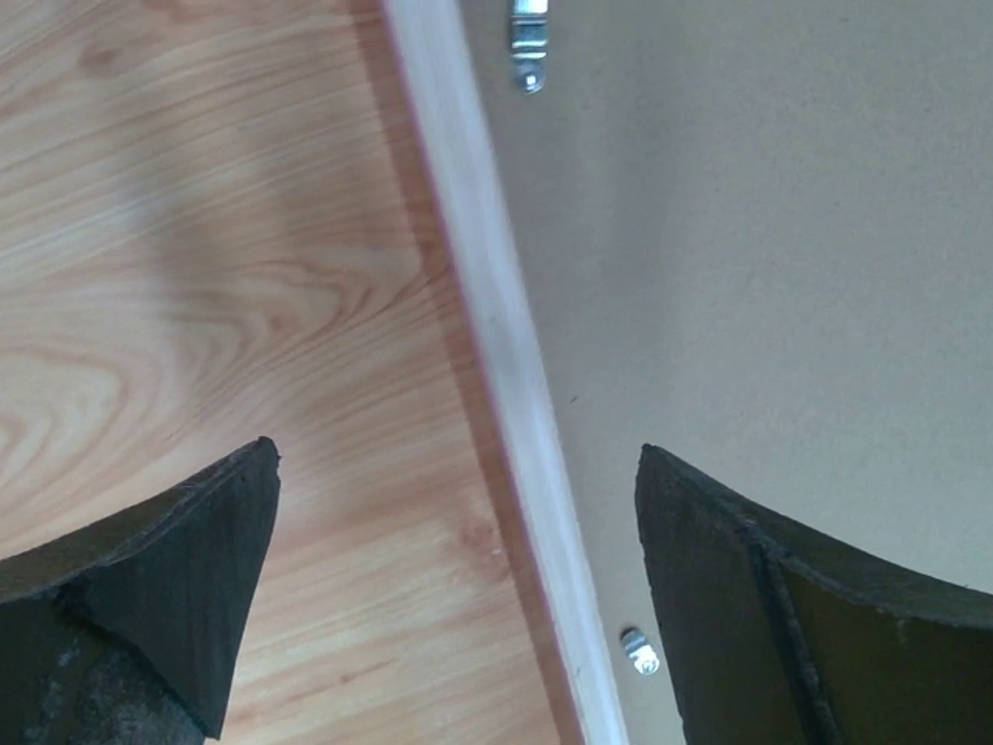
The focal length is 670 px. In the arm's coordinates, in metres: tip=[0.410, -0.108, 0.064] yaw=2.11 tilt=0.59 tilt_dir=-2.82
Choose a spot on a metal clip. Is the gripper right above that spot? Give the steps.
Metal clip: pixel (523, 62)
Going straight down, the gripper lands at: (429, 382)
Error right in the picture ≈ 0.022 m
Error up in the picture ≈ 0.086 m
Picture right, in the arm's axes = (cos(yaw), sin(yaw)) = (cos(2.11), sin(2.11)) = (-0.513, 0.858)
Picture up, in the arm's axes = (-sin(yaw), cos(yaw)) = (-0.858, -0.513)
Move = error right · picture right + error up · picture up = 0.022 · (-0.513, 0.858) + 0.086 · (-0.858, -0.513) = (-0.085, -0.025) m
Goal = tip + move = (0.410, -0.108) + (-0.085, -0.025) = (0.325, -0.133) m
Length of the move = √((-0.085)² + (-0.025)²) = 0.089 m
Lined up (within 0.02 m)? 0.089 ≥ 0.02, so no
